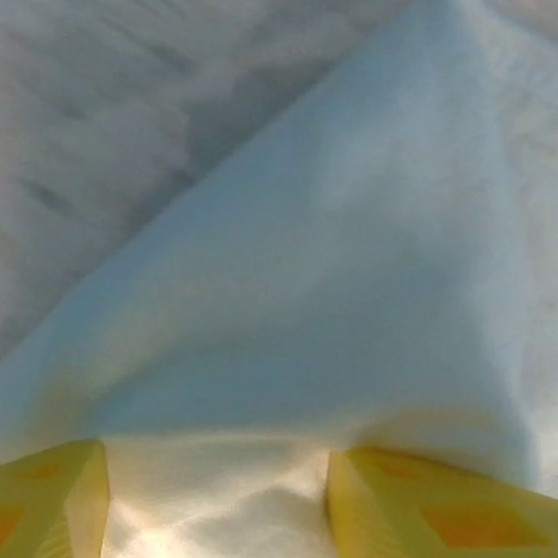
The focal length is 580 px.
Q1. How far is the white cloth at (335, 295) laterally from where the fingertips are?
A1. Right 1.7 cm.

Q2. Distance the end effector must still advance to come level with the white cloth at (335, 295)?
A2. Approx. 0.6 cm.

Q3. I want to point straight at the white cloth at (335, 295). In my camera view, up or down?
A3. Up.

